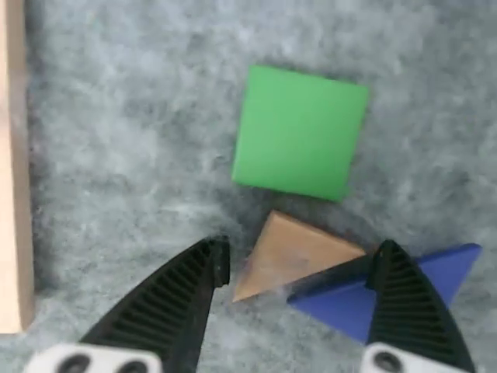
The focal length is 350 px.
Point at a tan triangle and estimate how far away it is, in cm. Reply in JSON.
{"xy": [291, 252], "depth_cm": 11.7}
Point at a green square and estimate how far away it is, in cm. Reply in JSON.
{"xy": [300, 132], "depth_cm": 10.6}
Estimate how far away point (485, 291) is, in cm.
13.3
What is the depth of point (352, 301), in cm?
12.5
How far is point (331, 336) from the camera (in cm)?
13.5
